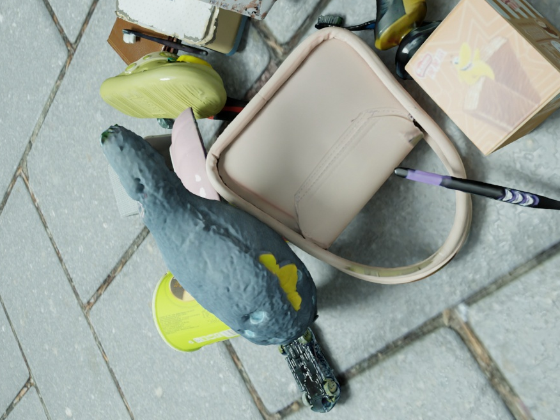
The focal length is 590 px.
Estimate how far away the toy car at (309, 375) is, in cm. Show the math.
Edge pixels: (297, 339), (329, 411)
Actual span across the view ~ 9.2 cm
Apparent span = sqrt((329 - 297)**2 + (411 - 339)**2) = 79 px
Distance = focal length * actual span / apparent span = 590 * 9.2 / 79 = 68.7 cm
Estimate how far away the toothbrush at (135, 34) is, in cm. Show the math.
Edge pixels: (123, 38), (208, 52)
Actual span across the view ~ 11.0 cm
Apparent span = sqrt((208 - 123)**2 + (52 - 38)**2) = 86 px
Distance = focal length * actual span / apparent span = 590 * 11.0 / 86 = 75.5 cm
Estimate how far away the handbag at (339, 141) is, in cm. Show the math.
Edge pixels: (258, 90), (452, 258)
Actual span across the view ~ 23.9 cm
Apparent span = sqrt((452 - 258)**2 + (258 - 90)**2) = 257 px
Distance = focal length * actual span / apparent span = 590 * 23.9 / 257 = 54.9 cm
